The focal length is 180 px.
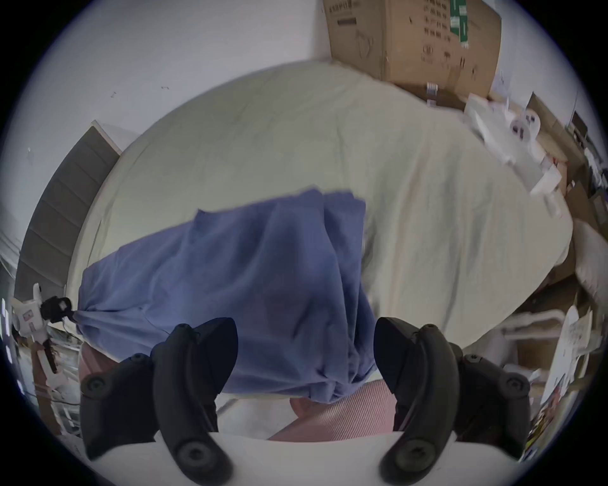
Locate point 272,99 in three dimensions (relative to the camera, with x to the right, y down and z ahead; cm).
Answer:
(-8.0, -36.2, 35.5)

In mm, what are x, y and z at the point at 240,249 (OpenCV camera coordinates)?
(-76, 7, 206)

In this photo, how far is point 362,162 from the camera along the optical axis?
8.47 inches

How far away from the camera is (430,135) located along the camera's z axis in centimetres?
22.7

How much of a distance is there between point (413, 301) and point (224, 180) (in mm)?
284

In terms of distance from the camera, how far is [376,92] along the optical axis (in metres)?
0.315

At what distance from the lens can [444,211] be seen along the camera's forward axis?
169mm

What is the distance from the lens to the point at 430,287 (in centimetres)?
14.2

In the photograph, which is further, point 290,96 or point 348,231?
point 290,96

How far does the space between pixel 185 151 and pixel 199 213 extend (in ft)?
0.811

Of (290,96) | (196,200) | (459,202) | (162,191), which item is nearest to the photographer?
(459,202)

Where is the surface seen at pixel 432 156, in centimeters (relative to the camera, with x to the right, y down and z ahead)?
(19.4, -13.1, 20.6)

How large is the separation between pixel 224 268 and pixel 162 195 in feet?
0.733

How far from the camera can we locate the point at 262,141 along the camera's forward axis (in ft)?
0.880

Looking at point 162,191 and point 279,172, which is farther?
point 162,191

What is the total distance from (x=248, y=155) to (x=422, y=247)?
0.275 metres

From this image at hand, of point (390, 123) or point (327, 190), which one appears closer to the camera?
point (327, 190)

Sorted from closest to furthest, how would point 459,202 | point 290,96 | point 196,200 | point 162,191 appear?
point 459,202
point 196,200
point 162,191
point 290,96

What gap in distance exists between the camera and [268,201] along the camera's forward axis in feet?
0.656

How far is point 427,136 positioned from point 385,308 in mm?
293

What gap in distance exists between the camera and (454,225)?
0.160 metres

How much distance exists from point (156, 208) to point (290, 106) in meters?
0.344

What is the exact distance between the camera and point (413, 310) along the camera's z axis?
0.450 feet
